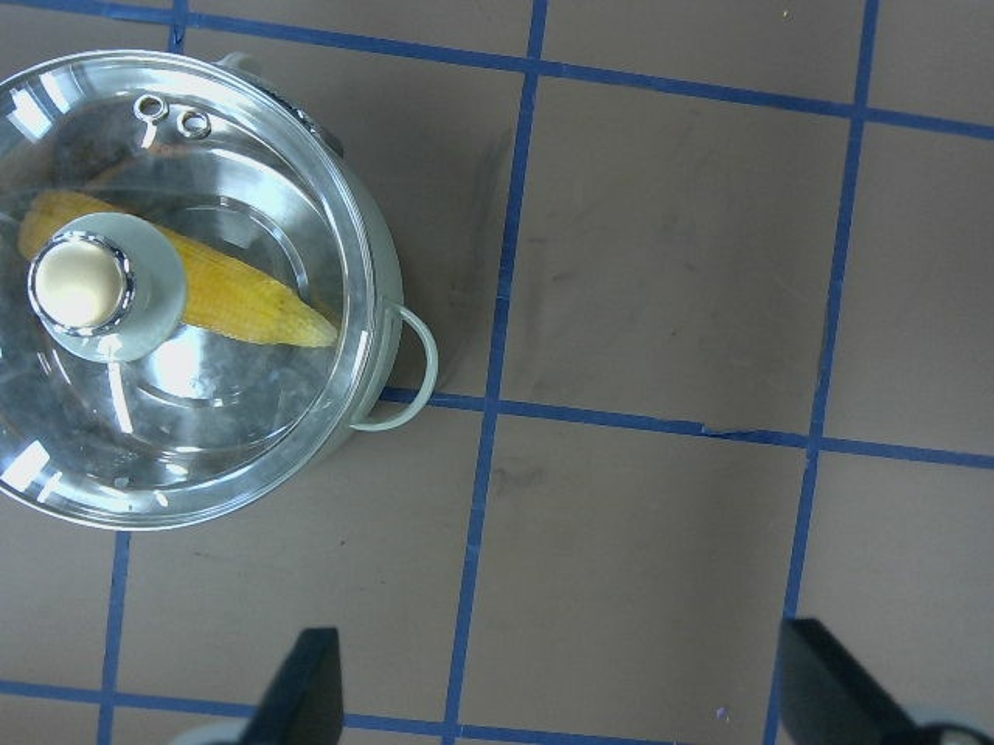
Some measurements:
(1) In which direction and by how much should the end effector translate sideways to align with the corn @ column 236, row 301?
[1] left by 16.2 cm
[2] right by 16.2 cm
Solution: [1] left by 16.2 cm
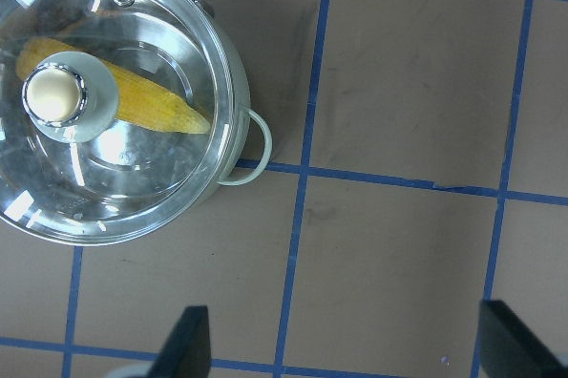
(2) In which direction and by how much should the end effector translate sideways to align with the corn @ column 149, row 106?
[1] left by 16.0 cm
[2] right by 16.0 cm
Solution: [1] left by 16.0 cm
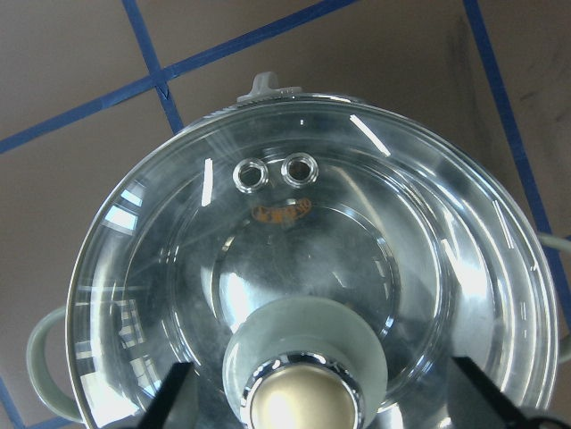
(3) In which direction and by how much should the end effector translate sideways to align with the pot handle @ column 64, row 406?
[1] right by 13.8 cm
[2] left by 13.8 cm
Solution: [2] left by 13.8 cm
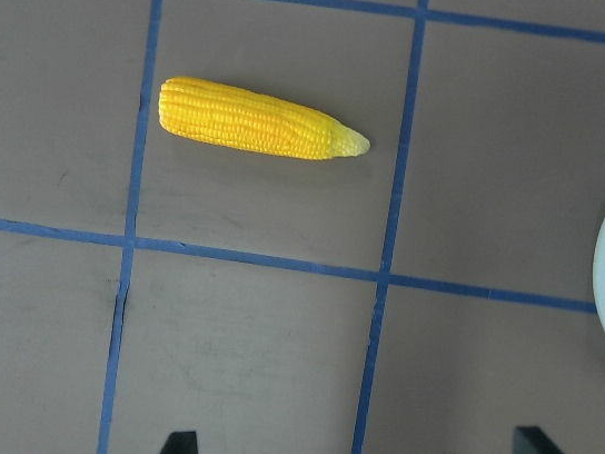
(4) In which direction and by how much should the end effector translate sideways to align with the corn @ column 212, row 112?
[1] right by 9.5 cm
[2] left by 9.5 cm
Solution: [2] left by 9.5 cm
